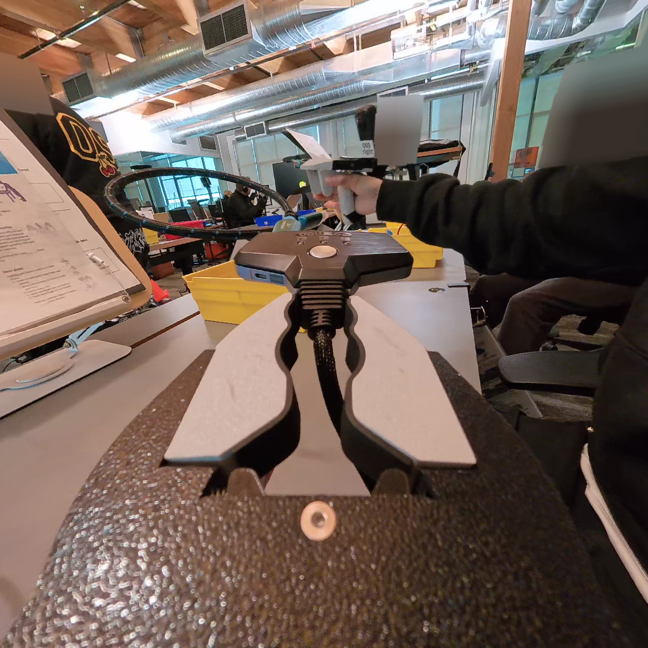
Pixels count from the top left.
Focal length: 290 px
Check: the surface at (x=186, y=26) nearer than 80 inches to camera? no
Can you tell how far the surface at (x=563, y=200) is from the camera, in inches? 14.7 inches
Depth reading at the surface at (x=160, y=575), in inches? 1.7 inches
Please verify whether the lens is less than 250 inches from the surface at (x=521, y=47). yes
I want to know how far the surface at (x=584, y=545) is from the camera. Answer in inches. 9.0 inches
